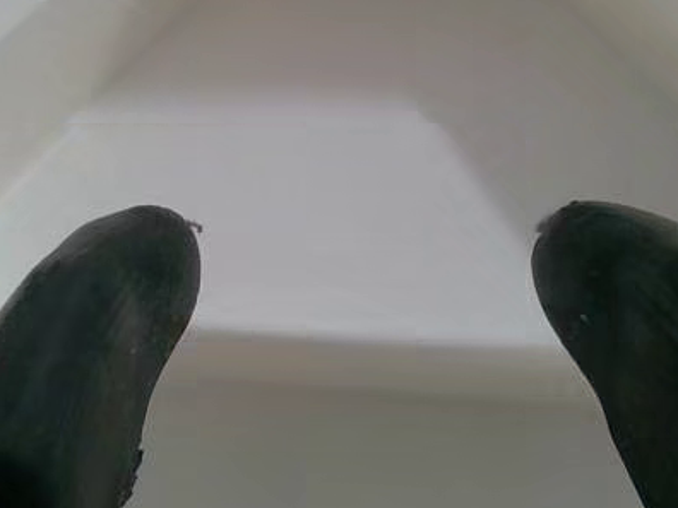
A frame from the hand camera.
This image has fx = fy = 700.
Tell me how far into the scene pixel (125,336) sits, measured from the camera. (in mm) Roughly is fine. Don't use digits.

Seventy-two millimetres.

Tell me how far into the scene pixel (646,305) sits, measured from the camera. (in mm) Roughly is fine. Don't use digits.

Seventy-four millimetres.

Tell me how far into the scene pixel (118,307) sits, measured from the camera. (in mm) Roughly is fine. Don't use digits.

Seventy-one millimetres.

Tell me how far into the scene pixel (175,259) sits, measured from the camera. (in mm) Roughly is fine. Don't use digits.

Ninety millimetres.

Tell me how far into the scene pixel (668,265) sits, measured from the camera. (in mm) Roughly is fine. Don't use digits.

Seventy-three millimetres.

Tell me how far into the scene pixel (598,235) sits, measured from the camera. (in mm) Roughly is fine. Don't use digits.

Eighty-seven millimetres.

